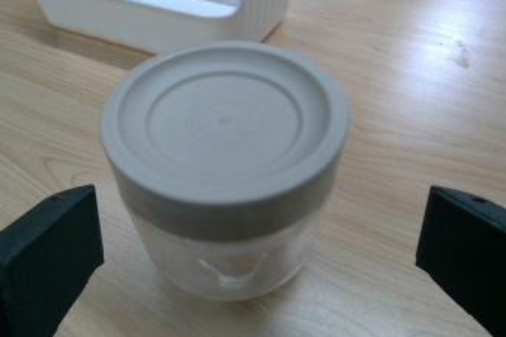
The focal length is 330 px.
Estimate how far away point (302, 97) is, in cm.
11.0
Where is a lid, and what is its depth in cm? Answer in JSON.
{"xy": [224, 115], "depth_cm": 11.1}
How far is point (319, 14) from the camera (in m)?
0.324
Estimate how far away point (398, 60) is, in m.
0.269
